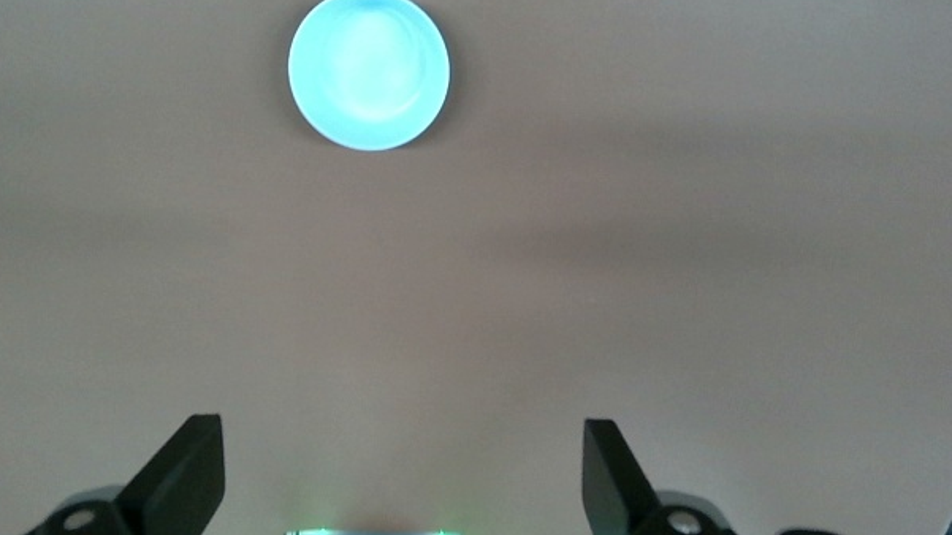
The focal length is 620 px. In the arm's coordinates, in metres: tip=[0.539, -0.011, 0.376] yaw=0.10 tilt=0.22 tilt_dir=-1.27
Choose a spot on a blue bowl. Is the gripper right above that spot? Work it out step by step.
Blue bowl: pixel (369, 57)
Spot straight below the gripper: (411, 136)
Offset right in the picture ≈ -0.033 m
Offset up in the picture ≈ 0.067 m
Picture right, in the arm's axes = (cos(yaw), sin(yaw)) = (cos(0.10), sin(0.10)) = (0.995, 0.100)
Picture up, in the arm's axes = (-sin(yaw), cos(yaw)) = (-0.100, 0.995)
Move = offset right × picture right + offset up × picture up = -0.033 × (0.995, 0.100) + 0.067 × (-0.100, 0.995) = (-0.040, 0.063) m
New position = tip + move = (0.539, -0.011) + (-0.040, 0.063) = (0.499, 0.052) m
Length of the move = √((-0.040)² + 0.063²) = 0.075 m
Lined up (within 0.02 m)? 0.075 ≥ 0.02, so no
